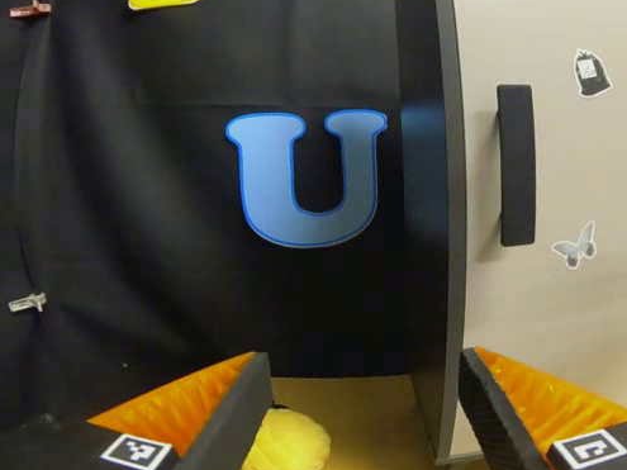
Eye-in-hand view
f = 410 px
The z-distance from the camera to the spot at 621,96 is 10.8 in.
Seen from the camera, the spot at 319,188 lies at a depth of 31.8 in.
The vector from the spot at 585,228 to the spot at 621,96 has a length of 5.8 in.
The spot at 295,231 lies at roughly 32.5 in from the camera.
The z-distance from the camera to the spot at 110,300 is 32.8 in.
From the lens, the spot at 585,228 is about 12.3 in away.
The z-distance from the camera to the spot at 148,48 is 28.2 in.
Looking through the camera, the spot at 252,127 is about 30.4 in away.
